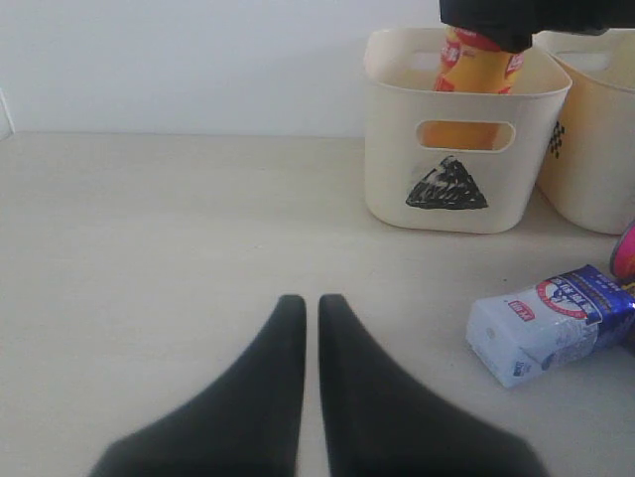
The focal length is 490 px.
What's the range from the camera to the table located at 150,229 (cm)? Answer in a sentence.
Seen from the camera, the table located at 150,229 lies at a depth of 49.7 cm.
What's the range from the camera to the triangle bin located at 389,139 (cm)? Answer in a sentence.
Seen from the camera, the triangle bin located at 389,139 lies at a depth of 43.7 cm.
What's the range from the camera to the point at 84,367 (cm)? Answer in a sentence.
Seen from the camera, the point at 84,367 lies at a depth of 34.8 cm.
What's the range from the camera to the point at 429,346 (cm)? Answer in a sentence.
Seen from the camera, the point at 429,346 lies at a depth of 36.7 cm.
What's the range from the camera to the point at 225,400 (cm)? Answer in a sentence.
Seen from the camera, the point at 225,400 lies at a depth of 6.9 cm.
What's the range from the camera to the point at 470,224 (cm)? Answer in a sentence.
Seen from the camera, the point at 470,224 lies at a depth of 48.2 cm.
